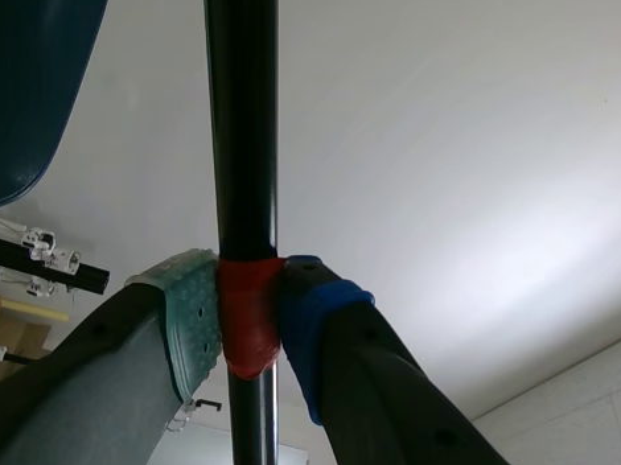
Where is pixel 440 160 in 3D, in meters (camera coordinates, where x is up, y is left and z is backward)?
(0.184, -0.333, -1.344)

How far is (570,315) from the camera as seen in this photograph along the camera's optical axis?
1.80m

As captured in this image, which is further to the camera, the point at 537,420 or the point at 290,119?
the point at 537,420

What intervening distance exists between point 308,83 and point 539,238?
2.729 feet

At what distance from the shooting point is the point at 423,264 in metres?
1.66

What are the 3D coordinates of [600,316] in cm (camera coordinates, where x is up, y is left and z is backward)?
(-29.2, -100.8, -179.3)

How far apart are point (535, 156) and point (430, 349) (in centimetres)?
99.1

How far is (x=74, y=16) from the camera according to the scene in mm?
484

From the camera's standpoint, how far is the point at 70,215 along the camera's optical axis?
1627mm

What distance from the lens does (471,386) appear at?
2.25 meters

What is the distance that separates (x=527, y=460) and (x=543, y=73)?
1.66 metres

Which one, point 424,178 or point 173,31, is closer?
point 173,31

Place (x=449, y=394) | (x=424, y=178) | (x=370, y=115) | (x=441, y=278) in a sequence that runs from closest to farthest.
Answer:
(x=370, y=115)
(x=424, y=178)
(x=441, y=278)
(x=449, y=394)

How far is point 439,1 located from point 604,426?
5.256 feet

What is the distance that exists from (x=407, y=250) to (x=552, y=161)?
1.608 feet

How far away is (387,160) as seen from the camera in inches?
53.44

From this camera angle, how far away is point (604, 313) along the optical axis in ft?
5.83

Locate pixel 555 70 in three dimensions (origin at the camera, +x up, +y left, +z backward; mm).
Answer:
(350, -530, -1137)

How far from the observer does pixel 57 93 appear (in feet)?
1.59

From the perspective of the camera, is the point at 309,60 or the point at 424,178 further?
the point at 424,178

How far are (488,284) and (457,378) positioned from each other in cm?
67.8

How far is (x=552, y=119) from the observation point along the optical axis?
1.23 metres

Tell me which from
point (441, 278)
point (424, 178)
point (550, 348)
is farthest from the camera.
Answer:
point (550, 348)
